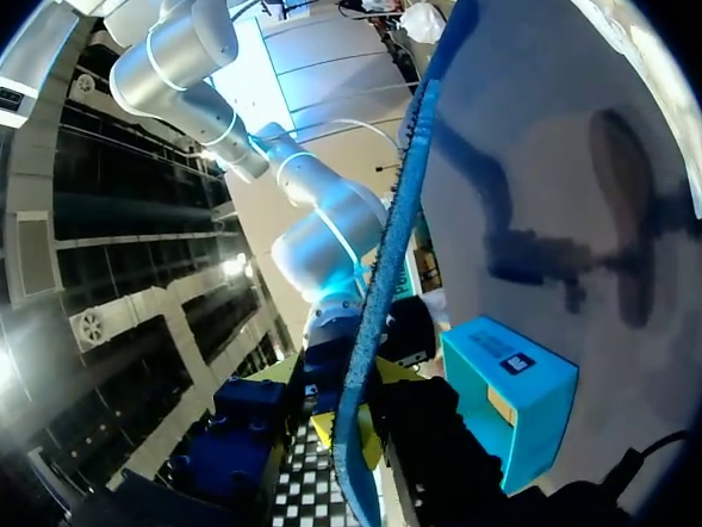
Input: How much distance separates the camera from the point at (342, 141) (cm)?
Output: It's roughly 188.2 centimetres from the lens.
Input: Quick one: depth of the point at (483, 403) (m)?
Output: Roughly 0.620 metres from the viewpoint.
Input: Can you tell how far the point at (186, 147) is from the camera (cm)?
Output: About 491.6 centimetres.
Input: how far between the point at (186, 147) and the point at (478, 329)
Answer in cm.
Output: Roughly 699.0 centimetres in a straight line.
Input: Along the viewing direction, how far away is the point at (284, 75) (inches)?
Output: Estimated at 68.6 inches.
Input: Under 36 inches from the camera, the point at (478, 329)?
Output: yep
